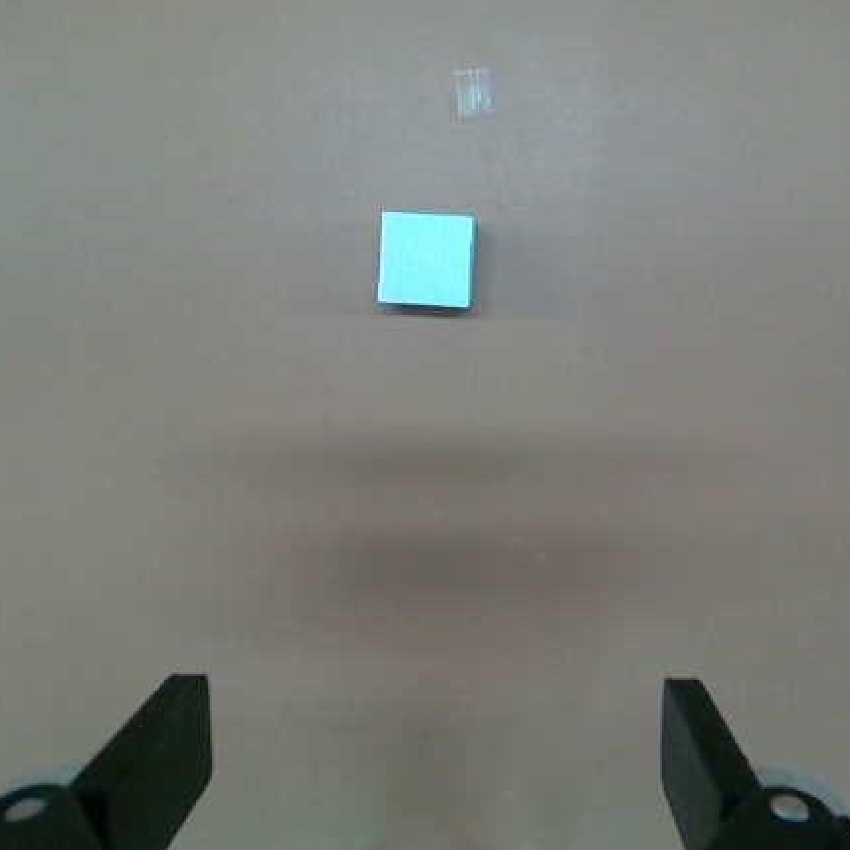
(1) For the next grasp on the blue block seen at (426, 250), shift left or shift right?
Solution: left
(2) What forward advance puts the fingertips level with the blue block seen at (426, 250)? (Unit: centimetres) Roughly is fine.
Solution: 36 centimetres
